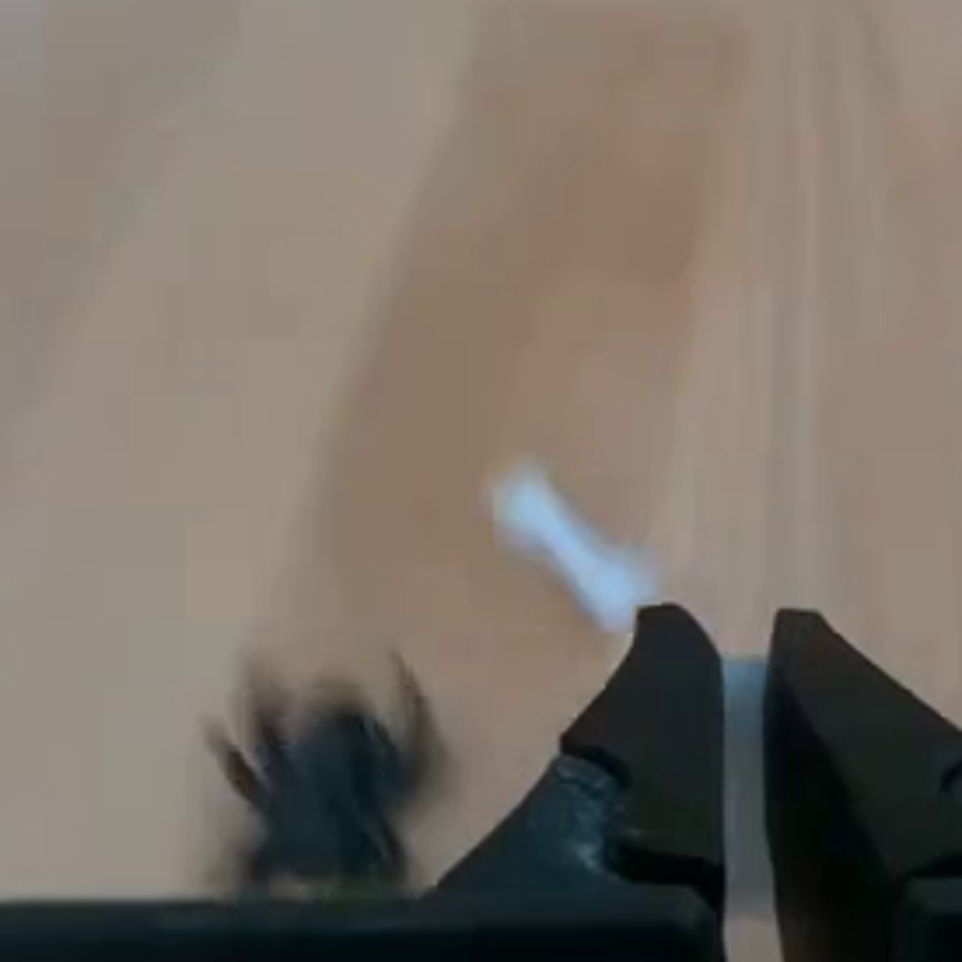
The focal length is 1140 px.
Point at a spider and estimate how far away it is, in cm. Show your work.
Location: (337, 774)
Edges: (232, 787), (435, 772)
Size in pixels = sqrt((435 - 232)^2 + (787 - 772)^2) = 204 px
True size ≈ 2.3 cm
Depth = focal length * true size / size in pixels = 1140 * 2.3 / 204 = 12.9 cm
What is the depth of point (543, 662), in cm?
13.7
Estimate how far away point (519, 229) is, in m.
0.171
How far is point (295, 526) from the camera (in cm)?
14.7
